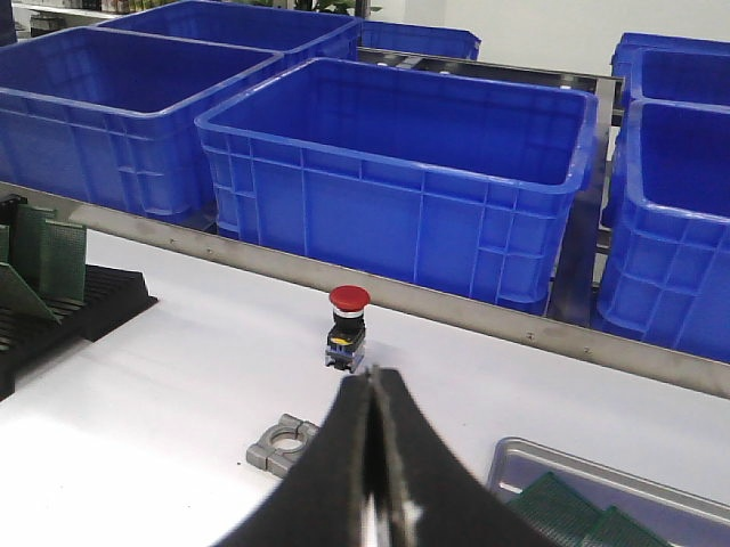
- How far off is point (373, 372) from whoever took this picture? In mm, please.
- Maybe 112 millimetres.
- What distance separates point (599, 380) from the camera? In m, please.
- Roughly 0.554 metres from the viewpoint.
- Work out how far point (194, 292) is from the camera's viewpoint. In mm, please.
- Maybe 651 millimetres.
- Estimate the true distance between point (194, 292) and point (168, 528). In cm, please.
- Straight line: 31.6 centimetres.
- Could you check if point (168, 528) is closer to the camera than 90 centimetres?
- yes
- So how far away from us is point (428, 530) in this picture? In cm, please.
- 6.4 centimetres, roughly.
